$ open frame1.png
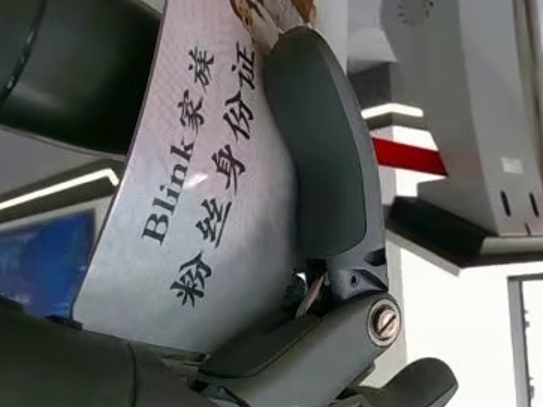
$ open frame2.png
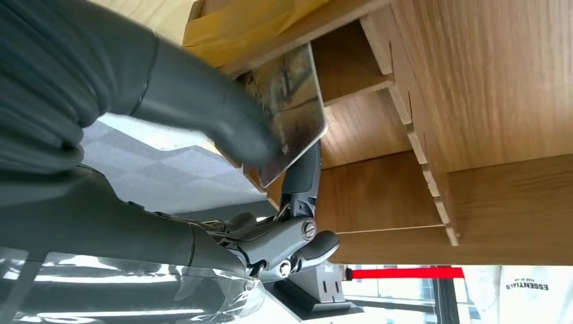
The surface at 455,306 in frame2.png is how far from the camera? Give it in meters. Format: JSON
{"value_m": 2.90}

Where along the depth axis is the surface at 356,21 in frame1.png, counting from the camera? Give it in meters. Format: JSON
{"value_m": 2.80}

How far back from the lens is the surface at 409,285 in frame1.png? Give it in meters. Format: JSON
{"value_m": 3.18}

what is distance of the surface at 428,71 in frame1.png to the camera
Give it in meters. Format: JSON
{"value_m": 1.24}

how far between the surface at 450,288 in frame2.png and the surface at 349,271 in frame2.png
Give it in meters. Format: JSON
{"value_m": 2.05}

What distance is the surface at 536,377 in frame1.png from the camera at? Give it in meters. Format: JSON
{"value_m": 3.80}

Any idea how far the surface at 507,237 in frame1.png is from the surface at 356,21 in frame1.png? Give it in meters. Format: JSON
{"value_m": 1.89}

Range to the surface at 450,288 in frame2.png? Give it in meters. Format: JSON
{"value_m": 2.98}

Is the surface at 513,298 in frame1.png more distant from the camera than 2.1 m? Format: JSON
{"value": true}

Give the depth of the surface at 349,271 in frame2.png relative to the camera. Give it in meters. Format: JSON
{"value_m": 1.59}

